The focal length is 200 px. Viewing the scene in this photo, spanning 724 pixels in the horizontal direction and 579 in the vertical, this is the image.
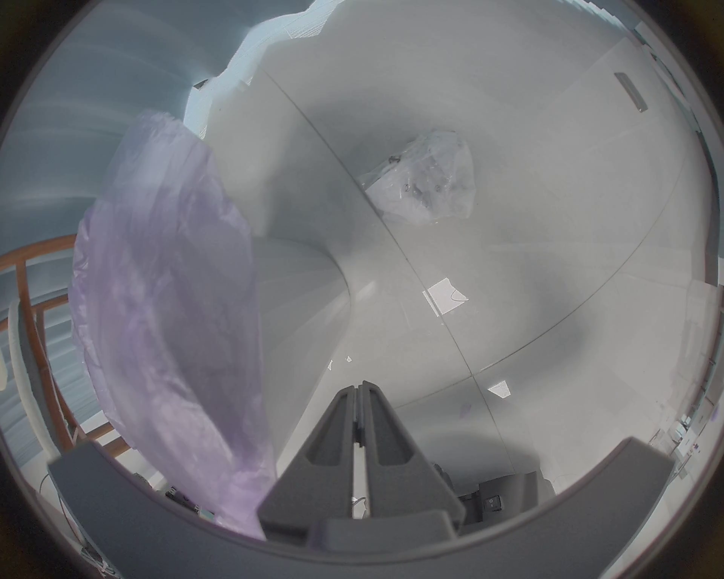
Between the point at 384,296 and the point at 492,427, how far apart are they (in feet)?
1.088

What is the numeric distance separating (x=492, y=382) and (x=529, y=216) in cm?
25.3

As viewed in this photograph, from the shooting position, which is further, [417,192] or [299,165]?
[299,165]

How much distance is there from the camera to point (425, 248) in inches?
9.63

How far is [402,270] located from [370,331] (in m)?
0.102

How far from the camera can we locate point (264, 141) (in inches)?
9.82

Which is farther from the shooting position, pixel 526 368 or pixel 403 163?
pixel 526 368

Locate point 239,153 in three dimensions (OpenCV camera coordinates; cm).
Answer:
(-21.3, -23.9, 26.1)

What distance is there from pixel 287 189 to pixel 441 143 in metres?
0.218

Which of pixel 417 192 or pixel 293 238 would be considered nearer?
pixel 417 192

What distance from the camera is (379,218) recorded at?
24.8 centimetres

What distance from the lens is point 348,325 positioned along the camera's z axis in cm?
29.0

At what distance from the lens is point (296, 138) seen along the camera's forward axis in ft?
0.790

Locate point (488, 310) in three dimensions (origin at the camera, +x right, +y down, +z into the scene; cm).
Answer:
(17.6, 2.9, 24.1)

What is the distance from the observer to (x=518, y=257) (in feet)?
0.709

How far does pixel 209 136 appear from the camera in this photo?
264mm

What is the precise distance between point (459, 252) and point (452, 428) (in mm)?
313

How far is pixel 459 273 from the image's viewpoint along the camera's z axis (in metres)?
0.241

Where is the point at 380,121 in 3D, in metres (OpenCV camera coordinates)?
(0.026, -0.231, 0.214)

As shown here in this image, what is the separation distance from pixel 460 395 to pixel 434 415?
0.061m

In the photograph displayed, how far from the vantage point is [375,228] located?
9.92 inches
